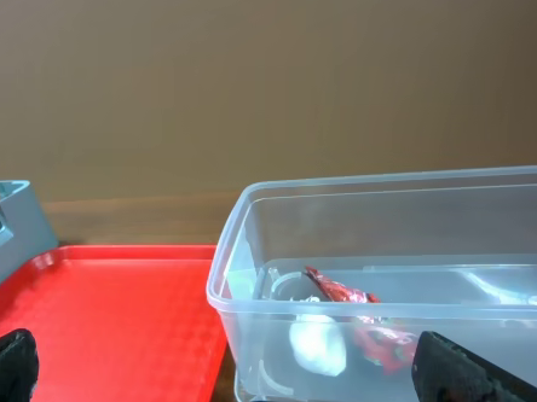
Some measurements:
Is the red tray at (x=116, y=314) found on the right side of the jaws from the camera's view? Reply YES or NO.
NO
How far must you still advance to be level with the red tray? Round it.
25 centimetres.
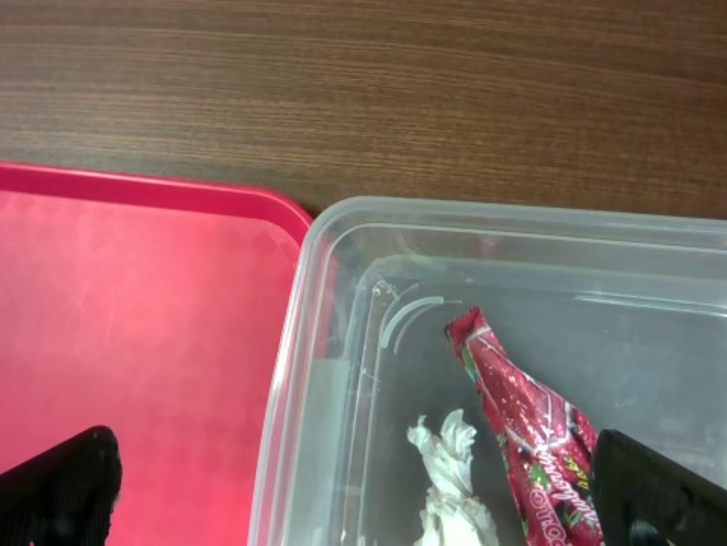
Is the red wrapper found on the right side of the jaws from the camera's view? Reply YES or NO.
YES
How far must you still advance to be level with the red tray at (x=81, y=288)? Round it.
17 centimetres.
